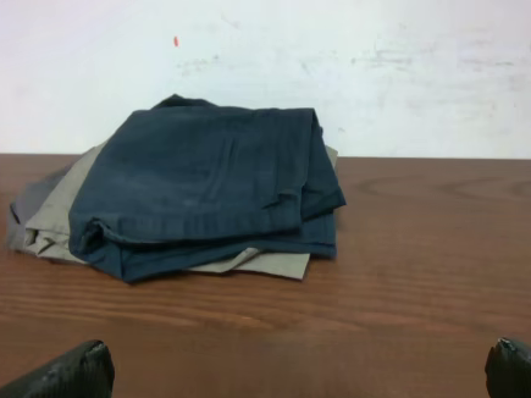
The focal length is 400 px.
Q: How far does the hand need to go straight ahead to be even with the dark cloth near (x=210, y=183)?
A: 12.5 inches
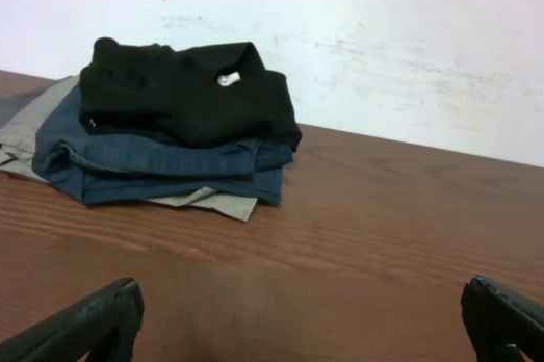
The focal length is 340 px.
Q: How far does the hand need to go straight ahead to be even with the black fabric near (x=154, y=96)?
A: 11.0 inches
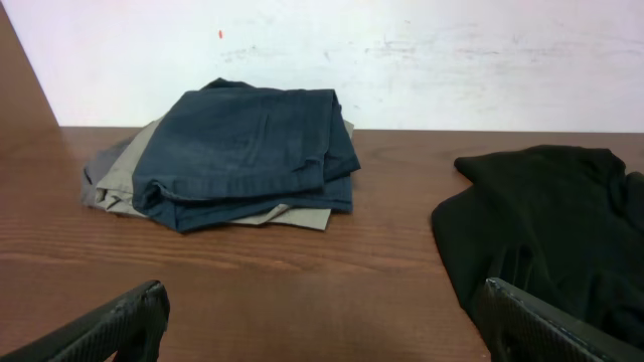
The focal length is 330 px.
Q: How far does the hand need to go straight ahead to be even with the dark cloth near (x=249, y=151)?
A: 12.5 inches
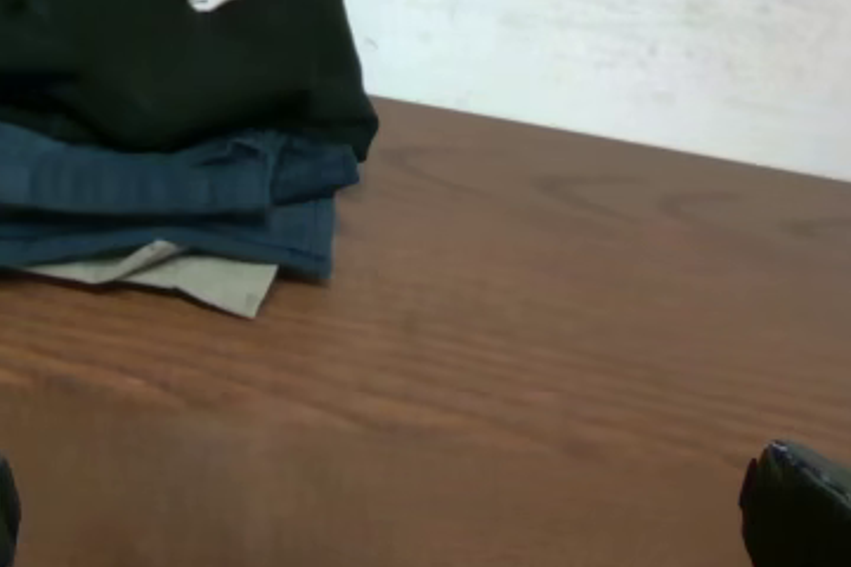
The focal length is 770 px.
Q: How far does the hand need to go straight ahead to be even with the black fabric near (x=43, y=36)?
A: 11.0 inches
